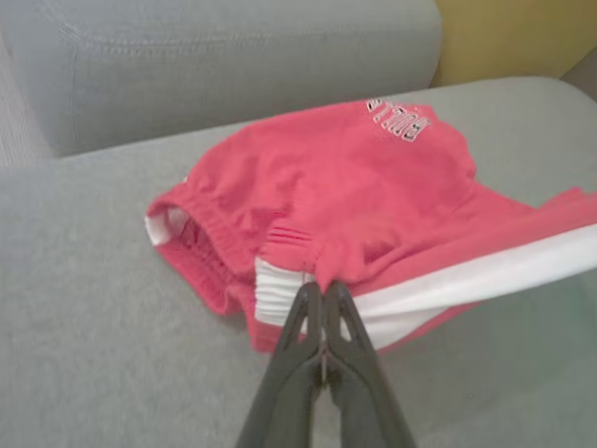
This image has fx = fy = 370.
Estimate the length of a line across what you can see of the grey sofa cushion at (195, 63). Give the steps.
Actual size ≈ 56.6 cm
Edges: (19, 63), (436, 63)
Apparent size = 436 - 19 = 417 px
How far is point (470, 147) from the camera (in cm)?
37.8
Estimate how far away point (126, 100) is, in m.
0.378
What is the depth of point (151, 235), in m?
0.222
